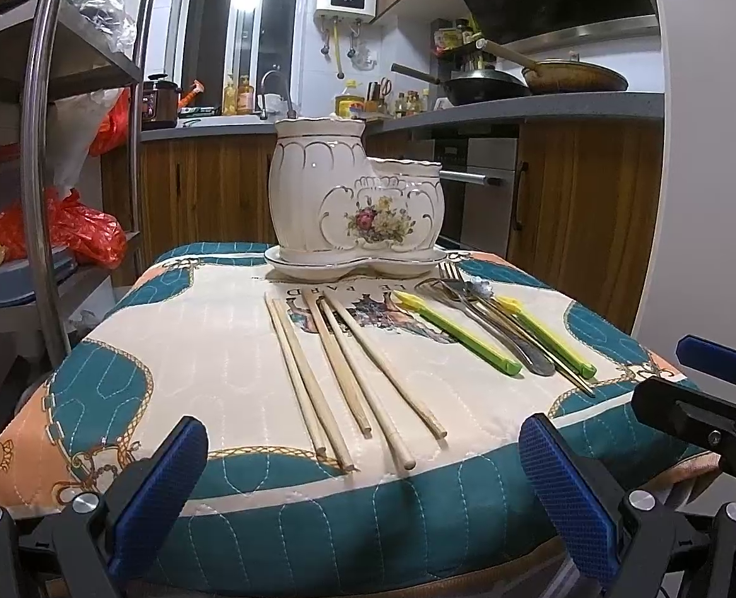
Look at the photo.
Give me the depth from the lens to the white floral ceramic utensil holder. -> ~343 mm
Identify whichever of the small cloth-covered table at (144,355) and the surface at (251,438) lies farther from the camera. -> The small cloth-covered table at (144,355)
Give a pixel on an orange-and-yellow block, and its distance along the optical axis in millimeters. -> Orange-and-yellow block not found
